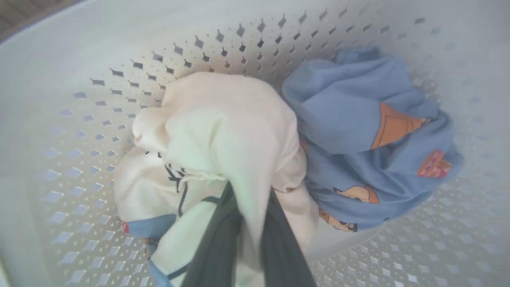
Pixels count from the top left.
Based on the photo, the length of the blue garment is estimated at 13.4 centimeters.
